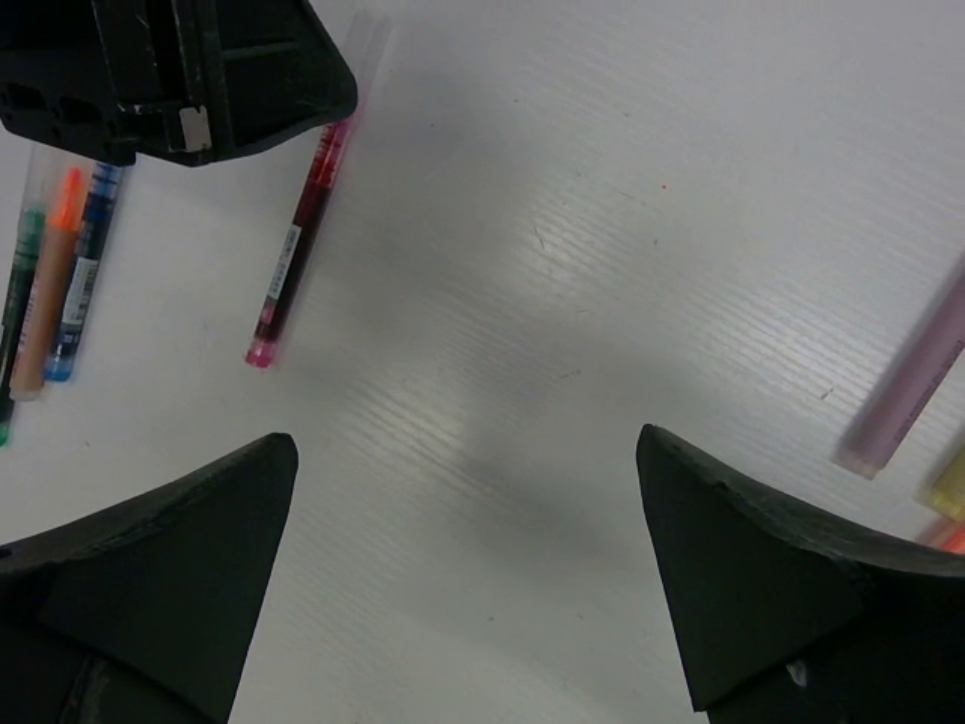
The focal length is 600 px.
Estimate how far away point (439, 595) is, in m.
0.235
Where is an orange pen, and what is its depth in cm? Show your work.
Pixel: (49, 290)
Edges: (22, 400), (76, 168)
Size in pixels = √((76 − 22)² + (400 − 168)²) = 238 px
Actual size ≈ 10.6 cm
Depth = focal length × actual size ÷ size in pixels = 600 × 10.6 ÷ 238 = 26.7 cm
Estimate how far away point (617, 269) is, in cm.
21.2
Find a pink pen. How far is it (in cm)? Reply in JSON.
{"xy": [923, 365], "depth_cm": 18.6}
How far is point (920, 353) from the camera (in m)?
0.188
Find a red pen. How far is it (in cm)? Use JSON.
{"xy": [367, 41], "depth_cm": 22.6}
